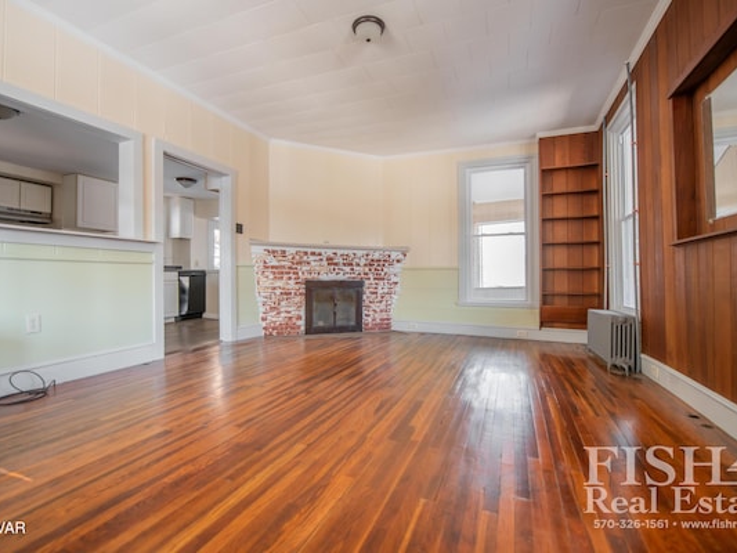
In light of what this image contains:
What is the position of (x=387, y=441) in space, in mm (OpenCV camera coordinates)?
(92, 797, 1683)

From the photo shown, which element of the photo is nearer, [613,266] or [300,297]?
[613,266]

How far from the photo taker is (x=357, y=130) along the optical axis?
15.2 feet

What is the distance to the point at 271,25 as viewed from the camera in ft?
8.78

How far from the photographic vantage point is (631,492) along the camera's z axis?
130cm

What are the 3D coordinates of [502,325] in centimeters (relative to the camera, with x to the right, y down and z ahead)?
(185, 68, 484)

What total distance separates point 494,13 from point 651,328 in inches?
106

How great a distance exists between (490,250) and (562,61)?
8.21ft

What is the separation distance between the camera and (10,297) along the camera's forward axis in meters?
2.30

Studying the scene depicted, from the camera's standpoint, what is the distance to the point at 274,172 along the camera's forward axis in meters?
4.96

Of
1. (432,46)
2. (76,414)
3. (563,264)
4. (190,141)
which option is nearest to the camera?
(76,414)

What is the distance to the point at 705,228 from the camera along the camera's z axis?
85.7 inches

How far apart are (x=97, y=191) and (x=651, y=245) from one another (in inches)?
297

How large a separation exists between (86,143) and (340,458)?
5128 mm

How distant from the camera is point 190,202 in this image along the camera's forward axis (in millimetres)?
6814

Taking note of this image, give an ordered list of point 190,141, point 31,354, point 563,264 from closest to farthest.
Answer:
point 31,354, point 190,141, point 563,264

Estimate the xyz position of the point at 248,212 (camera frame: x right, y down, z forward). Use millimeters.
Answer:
(-1585, -847, 4549)

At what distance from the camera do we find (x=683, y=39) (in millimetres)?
2196

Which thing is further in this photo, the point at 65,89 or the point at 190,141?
the point at 190,141

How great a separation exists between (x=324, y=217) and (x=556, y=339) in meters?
3.60

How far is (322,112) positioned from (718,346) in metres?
4.05

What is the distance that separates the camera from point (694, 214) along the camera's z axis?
7.54 ft

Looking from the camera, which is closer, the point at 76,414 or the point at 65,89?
the point at 76,414
